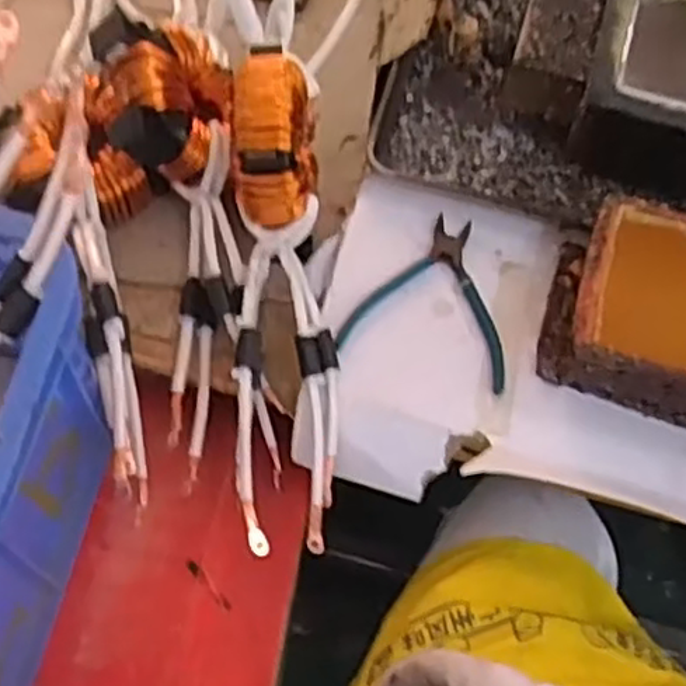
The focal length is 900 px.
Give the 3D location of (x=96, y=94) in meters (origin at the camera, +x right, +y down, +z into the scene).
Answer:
(-0.193, -0.189, 0.740)

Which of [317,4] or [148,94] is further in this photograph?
[317,4]

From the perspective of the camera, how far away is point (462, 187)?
740 millimetres

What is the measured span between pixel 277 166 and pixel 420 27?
0.722 feet

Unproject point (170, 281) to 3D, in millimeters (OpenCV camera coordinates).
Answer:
(-138, -46, 734)

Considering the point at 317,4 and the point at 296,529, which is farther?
the point at 317,4

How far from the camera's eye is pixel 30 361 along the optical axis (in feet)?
1.726

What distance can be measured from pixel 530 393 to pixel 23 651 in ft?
1.327

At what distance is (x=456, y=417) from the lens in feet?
2.134

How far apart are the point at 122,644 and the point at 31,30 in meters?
0.536

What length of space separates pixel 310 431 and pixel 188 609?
6.34 inches

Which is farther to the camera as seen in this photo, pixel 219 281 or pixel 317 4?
pixel 317 4

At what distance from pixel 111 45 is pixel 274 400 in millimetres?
279

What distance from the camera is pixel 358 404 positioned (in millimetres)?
657

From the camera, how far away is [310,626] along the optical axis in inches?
47.68

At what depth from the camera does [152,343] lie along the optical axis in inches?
28.31

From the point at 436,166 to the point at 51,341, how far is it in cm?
35.6

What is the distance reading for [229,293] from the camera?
0.680 metres

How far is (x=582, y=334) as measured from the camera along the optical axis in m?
0.615

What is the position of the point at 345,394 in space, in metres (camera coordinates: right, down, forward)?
(0.002, 0.040, 0.658)

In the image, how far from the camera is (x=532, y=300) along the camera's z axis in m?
0.700
